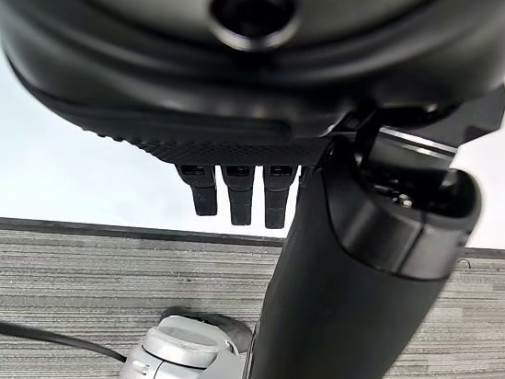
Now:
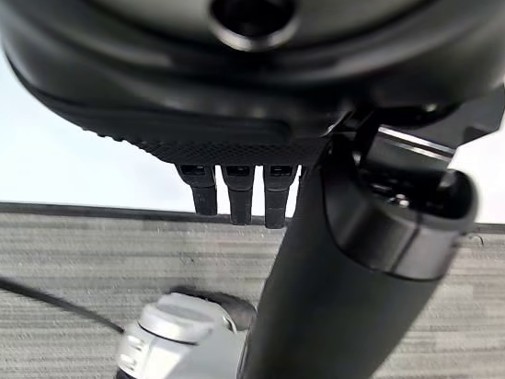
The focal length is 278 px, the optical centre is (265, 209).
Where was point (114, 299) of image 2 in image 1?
[107, 320]
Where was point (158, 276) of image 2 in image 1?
[153, 296]
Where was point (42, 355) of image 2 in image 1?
[29, 378]
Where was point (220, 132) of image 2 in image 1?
on the gripper
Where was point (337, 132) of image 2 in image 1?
on the gripper
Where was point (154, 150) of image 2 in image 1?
on the gripper
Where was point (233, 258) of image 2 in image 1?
[230, 278]
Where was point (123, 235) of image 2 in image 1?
[120, 254]
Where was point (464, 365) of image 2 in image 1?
out of view
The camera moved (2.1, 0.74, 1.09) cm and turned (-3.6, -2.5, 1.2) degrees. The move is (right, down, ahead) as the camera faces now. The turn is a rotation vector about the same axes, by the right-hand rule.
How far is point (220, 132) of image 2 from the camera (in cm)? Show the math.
In image 1: it moves with the camera, so can't triangulate
Depth by eye ≈ 6.2 cm
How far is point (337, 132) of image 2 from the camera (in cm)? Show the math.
In image 1: it moves with the camera, so can't triangulate
Depth by eye ≈ 6.8 cm
